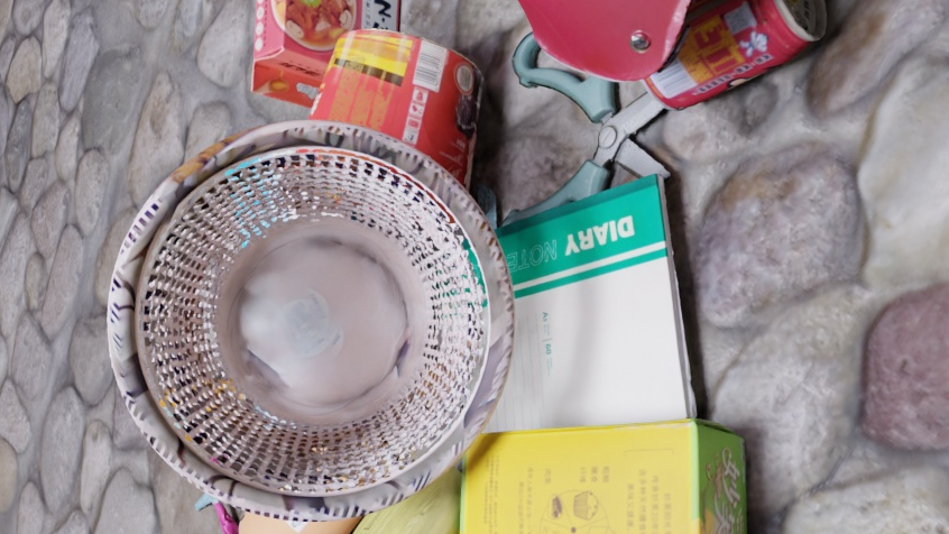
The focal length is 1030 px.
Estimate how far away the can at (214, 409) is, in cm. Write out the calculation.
Edge pixels: (165, 413), (257, 405)
Real size ≈ 8.4 cm
Size in the image = √((257 − 165)² + (413 − 405)²) = 92 px
Distance = focal length × real size / size in the image = 1030 × 8.4 / 92 = 94.0 cm
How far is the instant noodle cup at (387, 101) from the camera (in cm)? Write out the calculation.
Edge pixels: (326, 66), (476, 134)
Real size ≈ 11.8 cm
Size in the image = √((476 − 326)² + (134 − 66)²) = 165 px
Distance = focal length × real size / size in the image = 1030 × 11.8 / 165 = 73.7 cm
